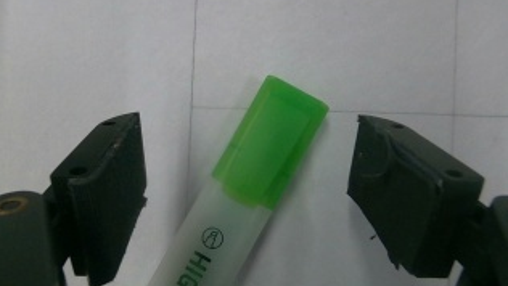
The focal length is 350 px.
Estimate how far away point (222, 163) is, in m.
0.118
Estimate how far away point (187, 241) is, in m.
0.117
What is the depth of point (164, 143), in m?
0.133
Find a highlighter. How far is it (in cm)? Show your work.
Pixel: (225, 227)
Opposite edges: (187, 218), (249, 252)
Size in pixels = sqrt((249 - 187)**2 + (252 - 218)**2) = 71 px
Actual size ~ 2.4 cm
Distance from the camera = focal length * actual size / size in pixels = 350 * 2.4 / 71 = 11.8 cm
